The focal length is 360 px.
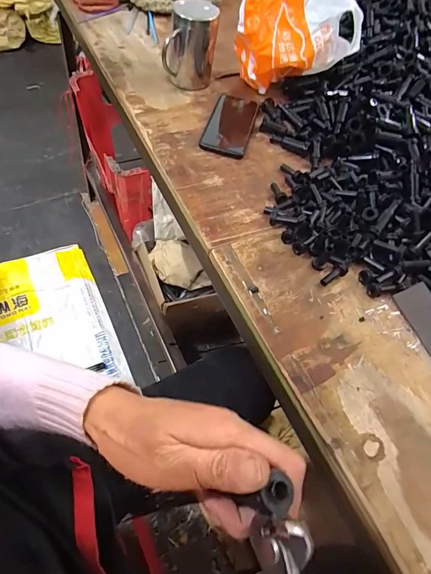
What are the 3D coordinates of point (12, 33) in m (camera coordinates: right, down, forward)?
(-1.024, -1.278, 1.723)

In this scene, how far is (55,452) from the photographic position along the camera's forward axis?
402 mm

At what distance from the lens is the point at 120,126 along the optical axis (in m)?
1.141

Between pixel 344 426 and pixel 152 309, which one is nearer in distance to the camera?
pixel 344 426

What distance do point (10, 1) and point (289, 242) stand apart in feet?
6.604

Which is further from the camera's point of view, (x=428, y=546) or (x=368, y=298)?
(x=368, y=298)

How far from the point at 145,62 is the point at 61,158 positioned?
92.1cm

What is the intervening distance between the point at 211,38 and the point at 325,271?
45.0cm

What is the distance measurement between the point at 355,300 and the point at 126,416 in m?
0.336

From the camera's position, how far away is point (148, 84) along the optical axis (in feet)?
2.117

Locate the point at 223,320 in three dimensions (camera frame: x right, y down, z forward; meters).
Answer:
(0.022, 0.100, 1.100)

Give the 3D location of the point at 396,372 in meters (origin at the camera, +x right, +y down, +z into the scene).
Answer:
(0.202, 0.096, 0.427)

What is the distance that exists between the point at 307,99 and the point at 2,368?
25.24 inches

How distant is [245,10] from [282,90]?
0.175m

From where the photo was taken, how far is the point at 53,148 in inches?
58.47

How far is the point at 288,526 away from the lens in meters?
0.177

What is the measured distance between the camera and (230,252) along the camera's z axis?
0.477 m

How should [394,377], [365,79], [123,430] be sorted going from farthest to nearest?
[365,79], [394,377], [123,430]

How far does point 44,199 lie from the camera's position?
135.9 centimetres

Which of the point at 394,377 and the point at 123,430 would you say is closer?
the point at 123,430

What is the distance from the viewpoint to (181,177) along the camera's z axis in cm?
53.2

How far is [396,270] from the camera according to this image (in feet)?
1.574

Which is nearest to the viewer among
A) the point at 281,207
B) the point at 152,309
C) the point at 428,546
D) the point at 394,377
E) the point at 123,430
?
the point at 123,430
